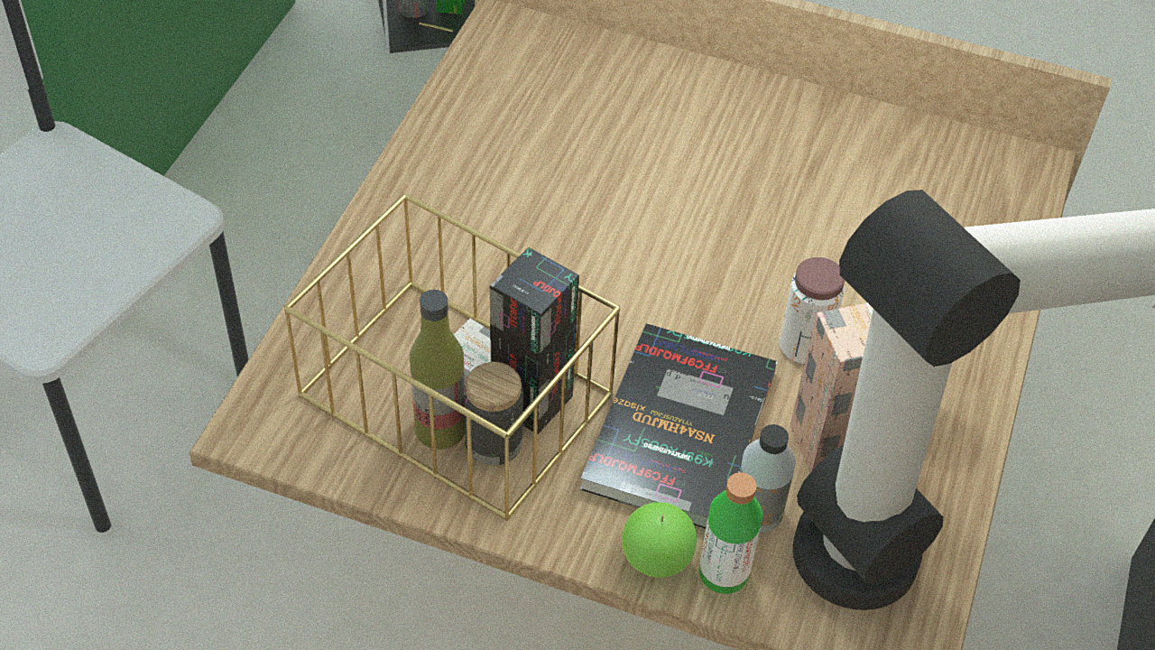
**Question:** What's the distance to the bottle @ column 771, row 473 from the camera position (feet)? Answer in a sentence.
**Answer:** Judging by eye, the bottle @ column 771, row 473 is 5.6 feet from the camera.

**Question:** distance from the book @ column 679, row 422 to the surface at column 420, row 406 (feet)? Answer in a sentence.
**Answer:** A straight line from the book @ column 679, row 422 to the surface at column 420, row 406 would be 1.0 feet long.

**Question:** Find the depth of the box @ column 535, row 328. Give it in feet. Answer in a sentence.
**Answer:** The box @ column 535, row 328 is at a depth of 5.6 feet.

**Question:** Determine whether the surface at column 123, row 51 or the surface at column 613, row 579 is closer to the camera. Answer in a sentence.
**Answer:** Between the surface at column 613, row 579 and the surface at column 123, row 51, the nearer to the camera turns out to be the surface at column 613, row 579.

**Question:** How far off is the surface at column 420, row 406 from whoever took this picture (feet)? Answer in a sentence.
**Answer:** The camera depth at the surface at column 420, row 406 is 5.9 feet.

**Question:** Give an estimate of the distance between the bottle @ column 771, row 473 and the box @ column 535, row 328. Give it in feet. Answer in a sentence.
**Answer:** A string stretched from the bottle @ column 771, row 473 to the box @ column 535, row 328 would measure 1.0 feet.

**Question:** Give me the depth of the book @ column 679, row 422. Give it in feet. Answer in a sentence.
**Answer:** Looking through the camera, the book @ column 679, row 422 is about 6.1 feet away.

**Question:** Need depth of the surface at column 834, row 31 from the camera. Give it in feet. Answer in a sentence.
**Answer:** The estimated depth of the surface at column 834, row 31 from the camera is 7.2 feet.

